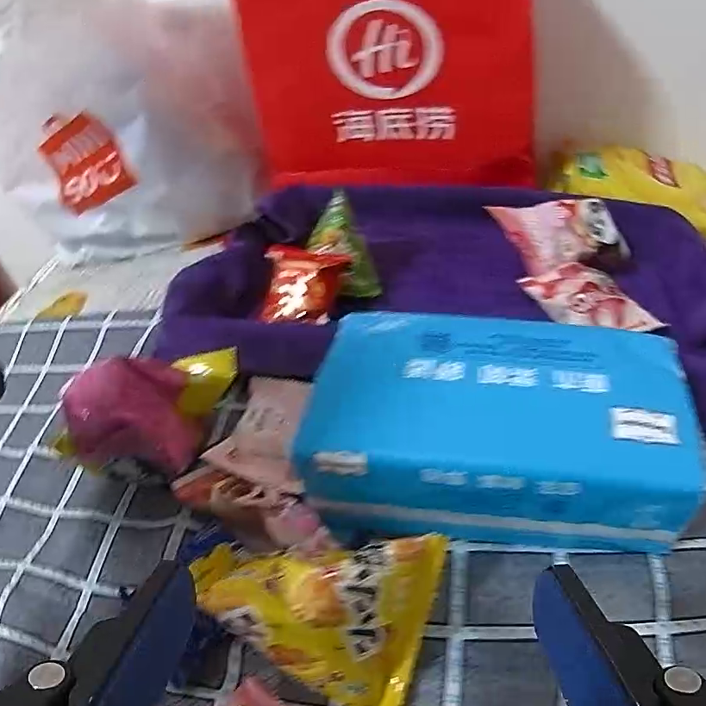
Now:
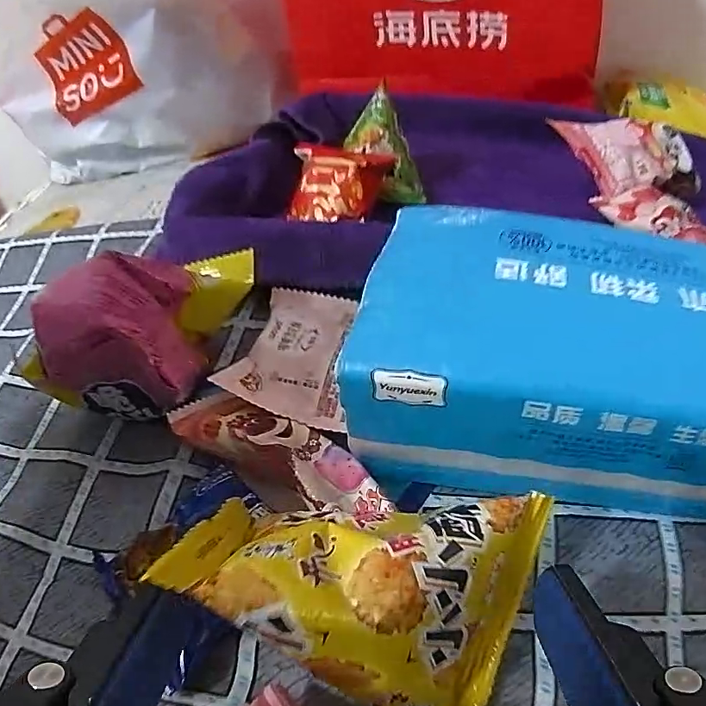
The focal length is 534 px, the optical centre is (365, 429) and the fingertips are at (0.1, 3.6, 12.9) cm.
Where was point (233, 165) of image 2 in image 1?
[217, 267]
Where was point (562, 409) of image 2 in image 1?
[451, 473]
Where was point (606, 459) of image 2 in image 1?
[498, 508]
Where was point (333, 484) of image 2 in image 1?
[296, 532]
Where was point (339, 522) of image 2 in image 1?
[293, 557]
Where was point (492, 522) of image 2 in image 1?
[396, 555]
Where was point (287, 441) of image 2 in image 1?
[262, 502]
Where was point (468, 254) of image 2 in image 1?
[388, 357]
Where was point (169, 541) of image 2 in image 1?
[175, 575]
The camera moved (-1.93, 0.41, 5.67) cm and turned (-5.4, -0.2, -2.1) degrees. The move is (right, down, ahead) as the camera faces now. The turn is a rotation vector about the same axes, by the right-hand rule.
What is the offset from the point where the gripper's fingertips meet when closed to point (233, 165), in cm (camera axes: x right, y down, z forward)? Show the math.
Same point in image 1: (217, 267)
Lens distortion: too large to triangulate
Depth ≈ 26.4 cm
Right of the camera ≈ -7.4 cm
Down from the camera ≈ -14.7 cm
Offset = (right, down, depth) − fingertips = (-7.4, -14.7, 26.4) − (0.1, 3.6, 12.9) = (-7.5, -18.3, 13.5) cm
If I closed now, would that point be between the fingertips? no
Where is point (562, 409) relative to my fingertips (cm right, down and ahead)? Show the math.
Same point in image 1: (451, 473)
Lens distortion: too large to triangulate
Depth ≈ 12.6 cm
Right of the camera ≈ 4.9 cm
Down from the camera ≈ -0.5 cm
Offset = (right, down, depth) − fingertips = (4.9, -0.5, 12.6) − (0.1, 3.6, 12.9) = (4.8, -4.1, -0.3) cm
If I closed now, would that point be between the fingertips? no
